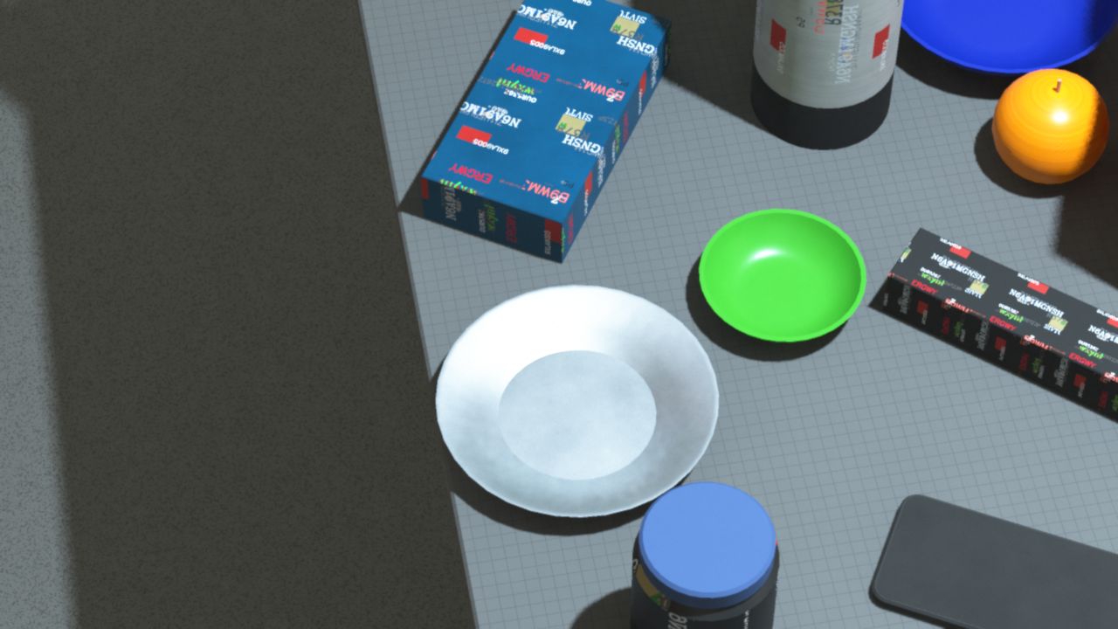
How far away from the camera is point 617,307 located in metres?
1.730

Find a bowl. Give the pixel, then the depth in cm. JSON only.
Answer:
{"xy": [783, 275], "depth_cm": 176.0}

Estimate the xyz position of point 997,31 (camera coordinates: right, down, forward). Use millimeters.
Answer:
(280, -181, 1876)

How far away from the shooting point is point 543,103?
5.883 feet

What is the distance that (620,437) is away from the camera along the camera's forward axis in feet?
5.545

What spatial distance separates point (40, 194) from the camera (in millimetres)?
2720

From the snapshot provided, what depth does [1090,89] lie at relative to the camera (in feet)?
5.821

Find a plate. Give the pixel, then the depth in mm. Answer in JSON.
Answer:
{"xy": [576, 401], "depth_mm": 1705}

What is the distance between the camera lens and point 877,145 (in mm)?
1825

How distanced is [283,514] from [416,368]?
0.189m

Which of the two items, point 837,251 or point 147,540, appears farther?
point 147,540

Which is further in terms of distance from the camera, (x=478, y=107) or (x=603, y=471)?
(x=478, y=107)

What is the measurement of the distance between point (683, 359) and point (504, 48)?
0.805 feet

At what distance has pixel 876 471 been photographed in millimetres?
1680

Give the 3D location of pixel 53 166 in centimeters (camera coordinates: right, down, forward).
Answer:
(-47.2, -13.8, 274.0)

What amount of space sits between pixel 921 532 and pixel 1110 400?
0.466 feet

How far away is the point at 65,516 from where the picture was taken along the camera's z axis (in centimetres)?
250.9

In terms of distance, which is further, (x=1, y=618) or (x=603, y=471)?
(x=1, y=618)

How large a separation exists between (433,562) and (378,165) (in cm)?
43.8
